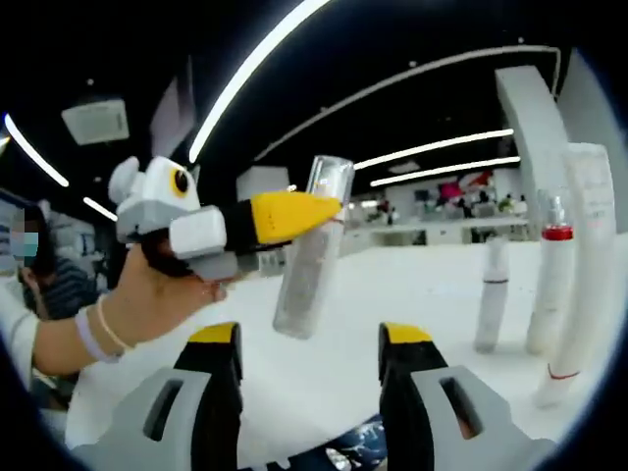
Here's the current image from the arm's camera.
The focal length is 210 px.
### Which lies at the greater depth: pixel (x=267, y=74) or pixel (x=458, y=329)?
Pixel (x=267, y=74) is further away.

### Depth of pixel (x=230, y=368) from the viewer? Use millimetres.
Roughly 68 millimetres from the viewpoint.

### What distance separates pixel (x=267, y=74) from pixel (x=385, y=296)? Use millimetres.
Straight line: 2877 millimetres.

